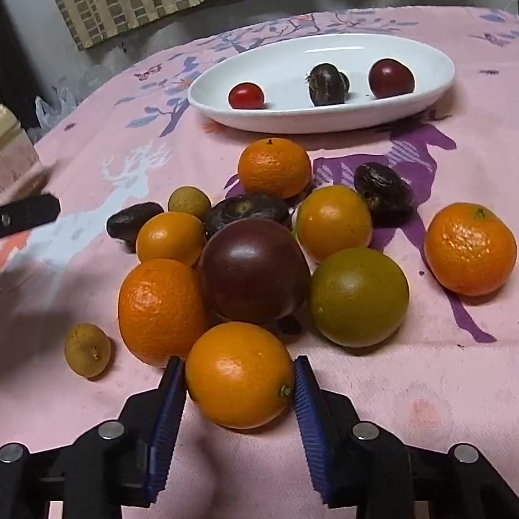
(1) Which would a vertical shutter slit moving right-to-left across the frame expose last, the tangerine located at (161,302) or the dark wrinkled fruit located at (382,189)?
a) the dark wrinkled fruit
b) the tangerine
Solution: b) the tangerine
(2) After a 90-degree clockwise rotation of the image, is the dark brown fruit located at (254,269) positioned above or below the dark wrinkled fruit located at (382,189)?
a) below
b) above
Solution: b) above
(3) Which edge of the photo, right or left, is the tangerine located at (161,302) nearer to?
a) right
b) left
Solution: b) left
